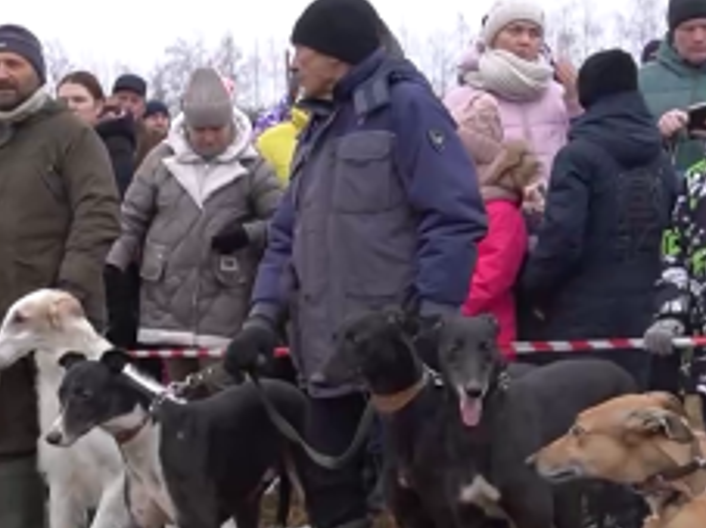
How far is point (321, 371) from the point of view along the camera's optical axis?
195 inches

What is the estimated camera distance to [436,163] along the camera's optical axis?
4.97m

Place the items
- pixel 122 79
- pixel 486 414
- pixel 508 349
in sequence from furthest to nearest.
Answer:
pixel 122 79 > pixel 508 349 > pixel 486 414

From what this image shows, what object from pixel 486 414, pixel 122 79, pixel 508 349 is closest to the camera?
pixel 486 414

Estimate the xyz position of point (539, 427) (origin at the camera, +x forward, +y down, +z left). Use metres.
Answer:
(5.06, 0.59, -0.67)

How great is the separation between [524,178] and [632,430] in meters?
3.18

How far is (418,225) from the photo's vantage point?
5.06m

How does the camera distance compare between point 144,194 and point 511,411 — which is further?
point 144,194

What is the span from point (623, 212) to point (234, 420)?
2181 mm

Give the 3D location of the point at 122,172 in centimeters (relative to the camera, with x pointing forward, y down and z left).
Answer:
(980, -65, 164)

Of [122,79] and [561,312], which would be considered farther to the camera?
[122,79]

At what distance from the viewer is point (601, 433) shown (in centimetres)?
363

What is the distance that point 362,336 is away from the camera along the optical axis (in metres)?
4.61

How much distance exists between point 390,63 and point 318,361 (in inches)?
45.1

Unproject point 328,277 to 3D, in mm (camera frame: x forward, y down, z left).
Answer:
(5137, 54, 97)

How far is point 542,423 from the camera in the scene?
512 centimetres

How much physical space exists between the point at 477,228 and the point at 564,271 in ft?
5.36

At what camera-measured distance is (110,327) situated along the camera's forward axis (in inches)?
312

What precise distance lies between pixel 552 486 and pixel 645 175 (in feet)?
6.83

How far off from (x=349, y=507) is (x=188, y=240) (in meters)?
2.11

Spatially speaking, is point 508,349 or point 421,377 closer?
point 421,377

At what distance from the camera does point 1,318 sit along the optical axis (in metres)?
6.87

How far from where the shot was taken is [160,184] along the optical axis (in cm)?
722
